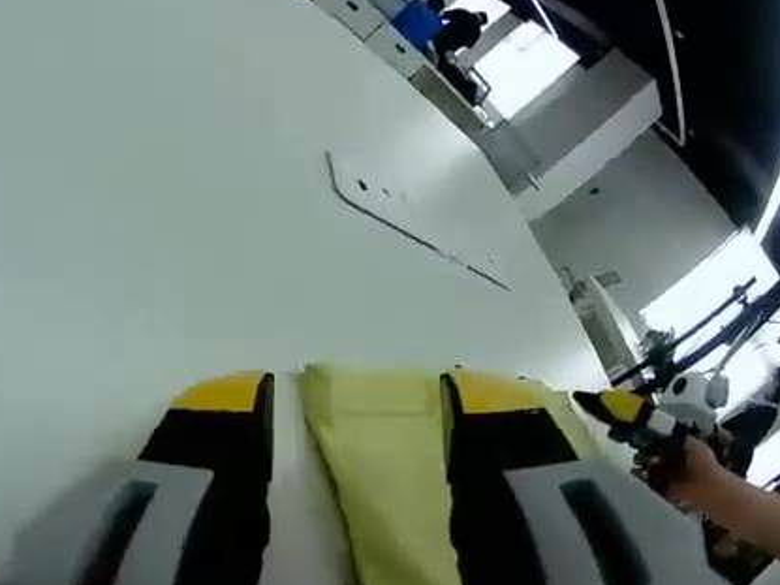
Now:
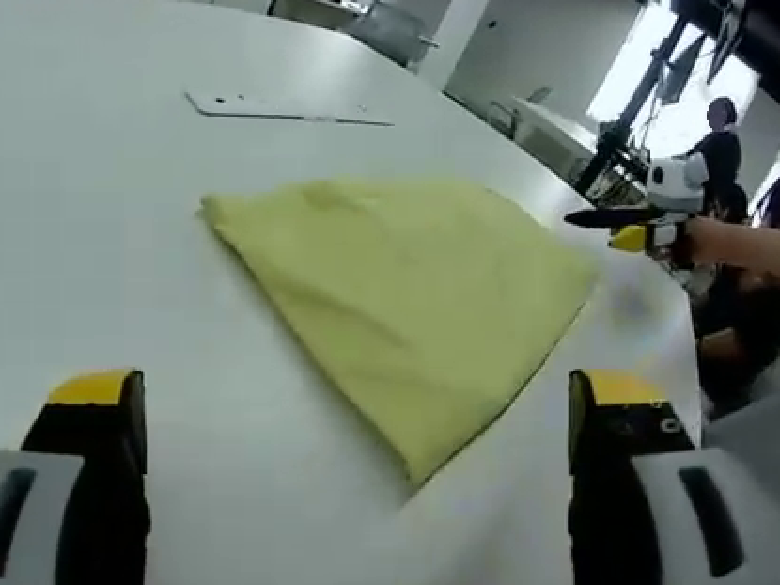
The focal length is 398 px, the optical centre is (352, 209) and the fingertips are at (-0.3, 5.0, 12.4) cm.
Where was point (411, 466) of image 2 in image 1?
out of view
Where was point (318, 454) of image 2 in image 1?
out of view
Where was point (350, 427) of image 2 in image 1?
out of view
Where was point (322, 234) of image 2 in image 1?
[423, 461]
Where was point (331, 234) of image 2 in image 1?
[428, 467]
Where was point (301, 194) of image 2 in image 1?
[415, 388]
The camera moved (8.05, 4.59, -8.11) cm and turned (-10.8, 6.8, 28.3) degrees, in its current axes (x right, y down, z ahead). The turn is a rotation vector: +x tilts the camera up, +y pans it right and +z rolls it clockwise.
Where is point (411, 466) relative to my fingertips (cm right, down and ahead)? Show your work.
In image 1: out of view, so can't triangulate
Depth by eye ≈ 15.2 cm
Right of the camera ≈ 2.7 cm
Down from the camera ≈ 11.7 cm
From the fingertips = (right, down, depth) - fingertips = (2.7, 11.7, 15.2) - (-0.3, 5.0, 12.4) = (3.0, 6.7, 2.8) cm
Between the fingers? no
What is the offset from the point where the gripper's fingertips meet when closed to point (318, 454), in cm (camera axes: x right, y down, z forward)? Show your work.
In image 1: out of view, so can't triangulate
Depth by eye ≈ 14.6 cm
Right of the camera ≈ -1.5 cm
Down from the camera ≈ 10.4 cm
From the fingertips = (right, down, depth) - fingertips = (-1.5, 10.4, 14.6) - (-0.3, 5.0, 12.4) = (-1.2, 5.4, 2.2) cm
Between the fingers? no
